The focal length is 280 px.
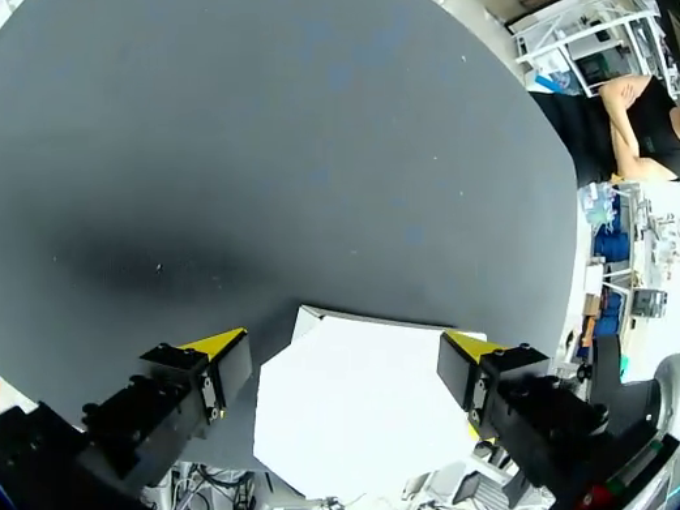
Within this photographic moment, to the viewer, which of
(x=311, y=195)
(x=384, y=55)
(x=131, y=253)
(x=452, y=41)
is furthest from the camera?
(x=452, y=41)

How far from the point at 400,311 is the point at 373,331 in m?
0.069

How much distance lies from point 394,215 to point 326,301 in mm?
101

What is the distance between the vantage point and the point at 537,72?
1.757 meters

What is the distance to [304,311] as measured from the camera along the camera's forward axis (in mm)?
202

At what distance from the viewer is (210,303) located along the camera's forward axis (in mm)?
186

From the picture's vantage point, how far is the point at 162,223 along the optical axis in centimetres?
16.9

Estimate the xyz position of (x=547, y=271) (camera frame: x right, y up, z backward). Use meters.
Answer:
(0.388, -0.039, -0.411)

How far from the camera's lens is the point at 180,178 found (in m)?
0.173

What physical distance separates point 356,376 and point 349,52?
0.300 meters

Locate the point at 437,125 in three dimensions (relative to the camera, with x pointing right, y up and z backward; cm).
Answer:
(11.2, 14.7, -27.6)

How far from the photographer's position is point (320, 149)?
218 mm

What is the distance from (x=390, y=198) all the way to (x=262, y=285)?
137mm

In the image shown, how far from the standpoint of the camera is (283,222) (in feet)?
0.682

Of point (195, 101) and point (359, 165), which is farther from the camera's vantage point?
point (359, 165)

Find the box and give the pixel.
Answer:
(363, 406)

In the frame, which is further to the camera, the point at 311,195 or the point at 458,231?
the point at 458,231

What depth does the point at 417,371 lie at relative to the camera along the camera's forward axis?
0.218m
